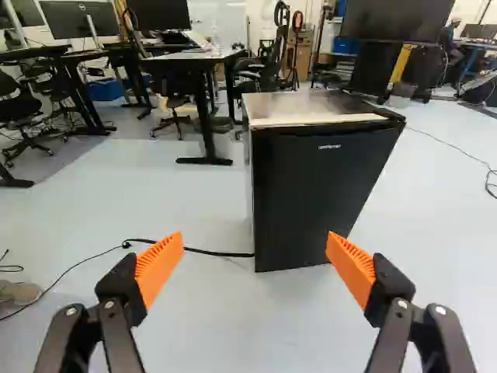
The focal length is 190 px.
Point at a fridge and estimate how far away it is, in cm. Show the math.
Position in the image: (326, 186)
Opposite edges: (250, 183), (380, 174)
Size in the image = sqrt((380 - 250)^2 + (183 - 174)^2) = 130 px
Physical size: about 46.7 cm
Distance = focal length * physical size / size in the image = 190 * 46.7 / 130 = 68.3 cm
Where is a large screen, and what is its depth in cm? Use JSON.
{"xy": [396, 16], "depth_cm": 236.4}
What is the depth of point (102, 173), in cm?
164.8
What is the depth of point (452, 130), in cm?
257.0
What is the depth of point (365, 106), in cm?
66.1
